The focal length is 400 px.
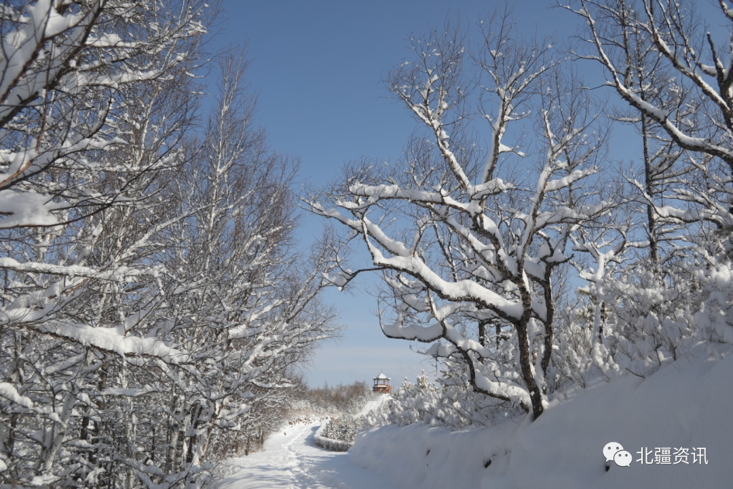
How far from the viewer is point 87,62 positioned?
12.5ft

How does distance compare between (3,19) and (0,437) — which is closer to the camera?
(3,19)

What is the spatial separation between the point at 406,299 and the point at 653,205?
5336mm

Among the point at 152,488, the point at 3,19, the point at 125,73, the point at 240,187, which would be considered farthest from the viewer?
the point at 240,187

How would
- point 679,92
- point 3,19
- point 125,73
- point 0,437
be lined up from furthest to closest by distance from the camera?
point 679,92 > point 0,437 > point 125,73 > point 3,19

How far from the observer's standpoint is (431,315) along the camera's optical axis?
6453mm

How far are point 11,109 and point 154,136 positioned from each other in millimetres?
3323

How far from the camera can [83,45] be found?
259 centimetres

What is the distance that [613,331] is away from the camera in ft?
19.1

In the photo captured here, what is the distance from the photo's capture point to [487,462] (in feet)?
22.0

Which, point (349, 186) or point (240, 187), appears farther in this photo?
point (240, 187)

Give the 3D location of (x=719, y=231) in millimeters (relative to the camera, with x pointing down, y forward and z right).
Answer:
(-191, 5727, 5076)

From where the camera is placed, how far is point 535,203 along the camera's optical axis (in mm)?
5922

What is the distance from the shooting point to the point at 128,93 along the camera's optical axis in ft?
16.6

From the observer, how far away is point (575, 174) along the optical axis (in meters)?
5.97

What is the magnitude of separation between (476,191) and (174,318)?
4425mm

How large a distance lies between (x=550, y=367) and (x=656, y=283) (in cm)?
240

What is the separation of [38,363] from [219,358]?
6.68 ft

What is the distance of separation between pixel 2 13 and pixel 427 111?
5.49 meters

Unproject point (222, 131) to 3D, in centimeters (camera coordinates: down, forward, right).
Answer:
(-226, 795, -288)

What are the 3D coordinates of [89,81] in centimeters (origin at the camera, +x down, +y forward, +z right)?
(-128, 312, -218)

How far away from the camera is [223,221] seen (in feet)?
24.8

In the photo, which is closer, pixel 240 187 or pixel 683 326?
pixel 683 326
